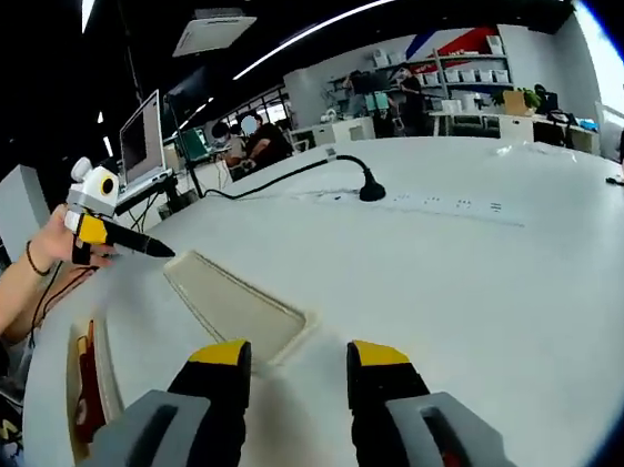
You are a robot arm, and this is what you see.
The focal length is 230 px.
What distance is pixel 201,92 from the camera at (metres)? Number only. 1.40
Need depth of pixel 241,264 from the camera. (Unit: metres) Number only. 0.24
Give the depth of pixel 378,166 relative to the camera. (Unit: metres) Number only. 0.46
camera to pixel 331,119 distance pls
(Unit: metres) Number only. 3.72
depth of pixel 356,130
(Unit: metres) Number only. 3.42
